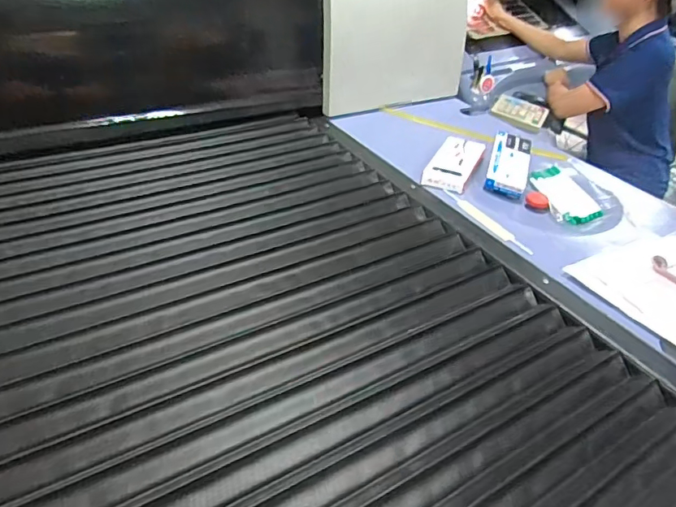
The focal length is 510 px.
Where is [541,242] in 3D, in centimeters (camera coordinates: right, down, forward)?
(29.7, -1.6, 74.0)

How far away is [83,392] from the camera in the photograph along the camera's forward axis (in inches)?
19.45

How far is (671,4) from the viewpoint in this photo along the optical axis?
1412 mm

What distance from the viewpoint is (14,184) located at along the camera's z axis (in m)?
0.757

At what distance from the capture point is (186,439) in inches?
18.43

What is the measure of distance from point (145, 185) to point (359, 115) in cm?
46.2

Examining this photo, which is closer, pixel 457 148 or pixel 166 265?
pixel 166 265

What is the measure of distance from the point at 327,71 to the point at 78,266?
60.8 cm

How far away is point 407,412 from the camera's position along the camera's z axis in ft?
1.672

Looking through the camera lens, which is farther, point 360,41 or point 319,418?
point 360,41

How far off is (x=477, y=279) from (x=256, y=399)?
1.092 ft

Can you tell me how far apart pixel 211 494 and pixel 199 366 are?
0.134m

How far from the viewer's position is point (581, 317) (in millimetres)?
612

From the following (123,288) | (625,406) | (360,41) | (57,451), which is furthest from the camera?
(360,41)

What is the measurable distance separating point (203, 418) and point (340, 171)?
1.674 feet

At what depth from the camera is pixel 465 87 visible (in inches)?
63.28

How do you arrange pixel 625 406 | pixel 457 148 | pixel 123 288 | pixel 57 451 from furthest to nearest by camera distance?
1. pixel 457 148
2. pixel 123 288
3. pixel 625 406
4. pixel 57 451

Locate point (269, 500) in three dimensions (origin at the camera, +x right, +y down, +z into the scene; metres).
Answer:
(-0.058, 0.209, 0.433)

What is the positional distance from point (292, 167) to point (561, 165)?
19.36 inches

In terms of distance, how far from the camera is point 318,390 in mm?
523

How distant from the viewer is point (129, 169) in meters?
0.827

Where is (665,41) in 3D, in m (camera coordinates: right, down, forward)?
(0.858, -0.558, 1.329)
